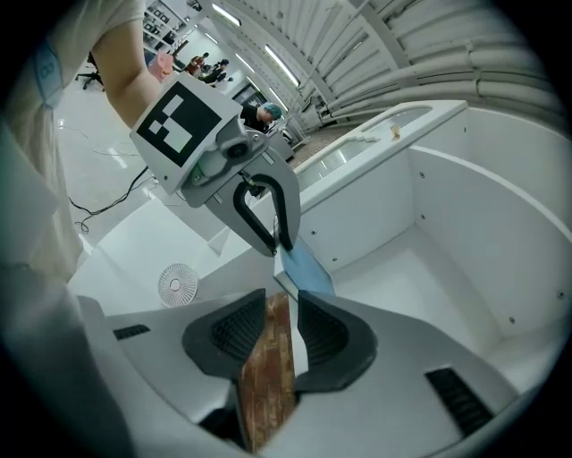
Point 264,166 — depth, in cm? Looks like 12.9cm.
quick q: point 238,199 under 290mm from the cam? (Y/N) Y
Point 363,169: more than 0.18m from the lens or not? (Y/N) Y
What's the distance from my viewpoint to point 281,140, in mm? Its depth is about 2181mm.
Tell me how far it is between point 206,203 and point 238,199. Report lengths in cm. Roughly 3.4cm.
